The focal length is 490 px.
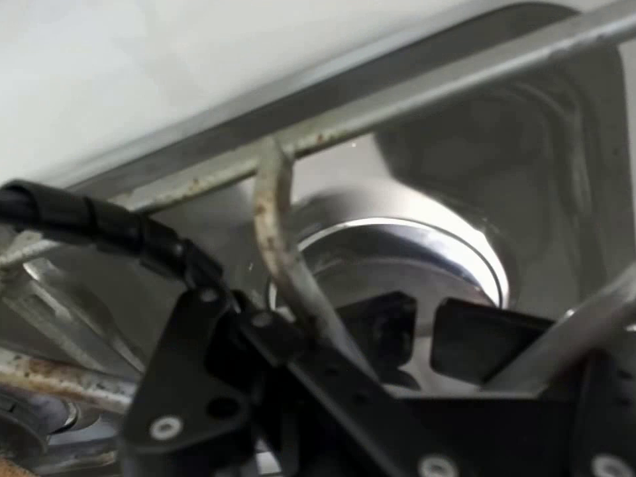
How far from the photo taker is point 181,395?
0.305ft

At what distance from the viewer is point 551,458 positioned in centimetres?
7.7

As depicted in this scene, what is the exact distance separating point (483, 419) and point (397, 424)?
0.072ft

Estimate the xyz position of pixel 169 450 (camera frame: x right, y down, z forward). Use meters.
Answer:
(-0.024, 0.035, 0.080)

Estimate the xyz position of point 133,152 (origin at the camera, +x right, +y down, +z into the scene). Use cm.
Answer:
(-6.6, -3.1, 17.3)

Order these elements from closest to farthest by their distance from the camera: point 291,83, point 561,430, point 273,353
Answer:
point 561,430, point 273,353, point 291,83

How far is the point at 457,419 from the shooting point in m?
0.080

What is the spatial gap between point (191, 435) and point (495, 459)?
0.052 metres

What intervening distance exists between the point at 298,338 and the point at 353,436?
3.3cm

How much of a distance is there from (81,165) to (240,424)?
13.1 cm

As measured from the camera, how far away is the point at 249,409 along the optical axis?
0.298ft

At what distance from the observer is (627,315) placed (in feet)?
0.337

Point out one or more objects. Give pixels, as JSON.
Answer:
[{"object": "stove plate", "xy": [385, 248]}]

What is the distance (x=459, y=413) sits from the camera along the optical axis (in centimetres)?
9.1

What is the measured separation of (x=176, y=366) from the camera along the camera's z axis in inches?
3.94

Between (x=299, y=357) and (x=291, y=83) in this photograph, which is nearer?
(x=299, y=357)

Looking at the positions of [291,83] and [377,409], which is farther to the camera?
[291,83]

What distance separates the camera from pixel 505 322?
12.0 centimetres
